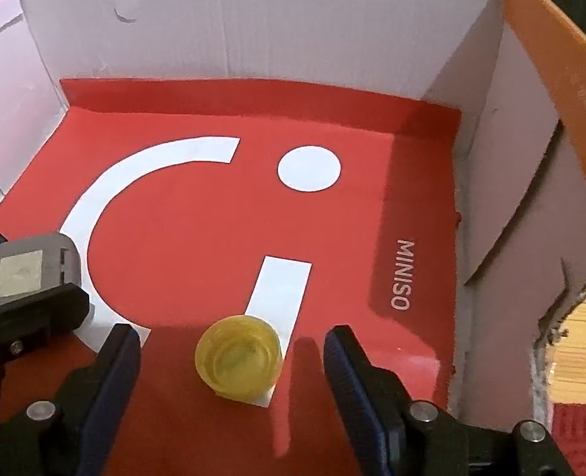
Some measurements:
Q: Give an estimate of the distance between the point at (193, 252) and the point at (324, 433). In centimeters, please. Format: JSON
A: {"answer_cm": 9.7}
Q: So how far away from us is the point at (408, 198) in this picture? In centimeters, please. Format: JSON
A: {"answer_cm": 18.6}
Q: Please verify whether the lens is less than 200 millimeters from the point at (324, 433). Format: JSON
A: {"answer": true}
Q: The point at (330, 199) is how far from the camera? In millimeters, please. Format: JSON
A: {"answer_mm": 188}
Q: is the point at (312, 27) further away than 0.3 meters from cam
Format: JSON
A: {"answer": false}
